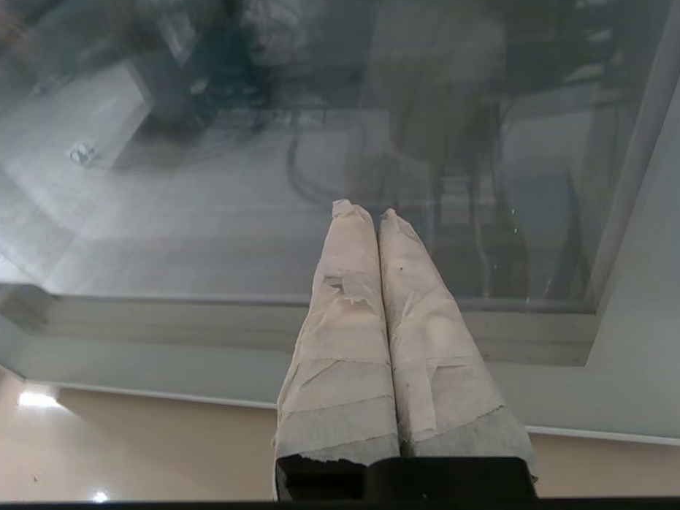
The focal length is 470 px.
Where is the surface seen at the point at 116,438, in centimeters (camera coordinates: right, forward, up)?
(-12.5, 25.6, -10.2)

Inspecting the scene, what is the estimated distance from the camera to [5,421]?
0.280 m

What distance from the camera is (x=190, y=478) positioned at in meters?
0.233

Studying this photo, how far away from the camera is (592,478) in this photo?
200 mm

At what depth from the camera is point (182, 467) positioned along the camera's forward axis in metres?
0.237

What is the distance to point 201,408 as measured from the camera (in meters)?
0.256

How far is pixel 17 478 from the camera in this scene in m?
0.256

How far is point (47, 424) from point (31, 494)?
0.038m

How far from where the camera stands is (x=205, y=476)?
23.2 centimetres

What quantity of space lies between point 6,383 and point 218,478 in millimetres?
173

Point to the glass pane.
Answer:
(229, 213)

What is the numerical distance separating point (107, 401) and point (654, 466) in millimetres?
281

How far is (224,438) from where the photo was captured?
24.2 cm

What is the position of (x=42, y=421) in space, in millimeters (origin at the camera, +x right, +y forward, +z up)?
(-178, 274, -99)
